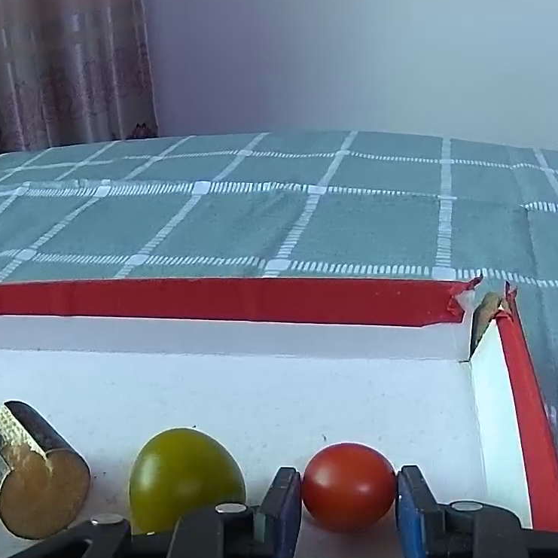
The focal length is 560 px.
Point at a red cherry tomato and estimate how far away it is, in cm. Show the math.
Location: (348, 486)
Opposite edges: (345, 533), (352, 443)
Apparent size = sqrt((352 - 345)**2 + (533 - 443)**2) = 90 px
Physical size ~ 2.4 cm
Depth = focal length * physical size / apparent size = 560 * 2.4 / 90 = 14.9 cm
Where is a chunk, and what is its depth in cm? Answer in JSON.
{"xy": [28, 479], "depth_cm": 15.0}
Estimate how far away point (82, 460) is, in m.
0.17
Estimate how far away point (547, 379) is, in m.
0.23
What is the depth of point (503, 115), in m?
0.96
